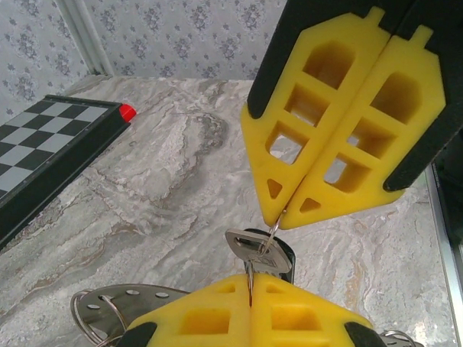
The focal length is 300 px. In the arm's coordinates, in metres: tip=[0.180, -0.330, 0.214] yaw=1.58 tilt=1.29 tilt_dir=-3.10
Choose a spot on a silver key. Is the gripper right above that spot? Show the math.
Silver key: pixel (260, 252)
Going straight down, the gripper lands: below the picture
Error right in the picture ~ 0.004 m
Error up in the picture ~ 0.014 m
Picture right, in the arm's axes = (cos(yaw), sin(yaw)) = (cos(1.58), sin(1.58)) = (-0.009, 1.000)
Picture up, in the arm's axes = (-sin(yaw), cos(yaw)) = (-1.000, -0.009)
Move = error right * picture right + error up * picture up = 0.004 * (-0.009, 1.000) + 0.014 * (-1.000, -0.009) = (-0.014, 0.004) m
New position = tip + move = (0.180, -0.330) + (-0.014, 0.004) = (0.166, -0.326) m
Distance to move = sqrt((-0.014)**2 + 0.004**2) = 0.015 m
Lined up (within 0.02 m)? 0.015 < 0.02, so yes
